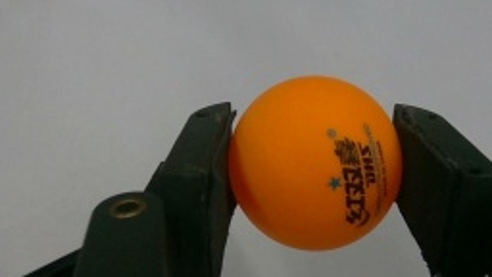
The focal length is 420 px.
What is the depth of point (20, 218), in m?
0.165
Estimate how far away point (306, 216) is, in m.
0.074
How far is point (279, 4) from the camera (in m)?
0.234
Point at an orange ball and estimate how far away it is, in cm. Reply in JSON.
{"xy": [314, 152], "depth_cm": 7.2}
